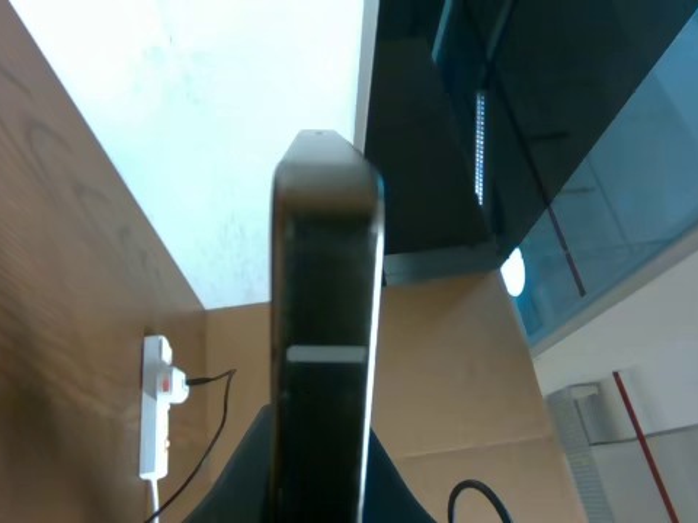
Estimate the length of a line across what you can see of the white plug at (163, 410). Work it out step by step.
Real size ≈ 20.1 cm
Endpoints: (162, 477), (166, 339)
Size in the image = sqrt((166 - 162)^2 + (477 - 339)^2) = 138 px
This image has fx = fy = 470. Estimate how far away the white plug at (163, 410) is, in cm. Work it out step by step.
Distance from the camera = focal length * real size / size in the image = 470 * 20.1 / 138 = 68.5 cm
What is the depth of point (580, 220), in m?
2.775
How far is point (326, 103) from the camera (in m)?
0.634
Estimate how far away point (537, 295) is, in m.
3.209
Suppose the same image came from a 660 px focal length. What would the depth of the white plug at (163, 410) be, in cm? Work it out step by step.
Distance from the camera = focal length * real size / size in the image = 660 * 20.1 / 138 = 96.1 cm
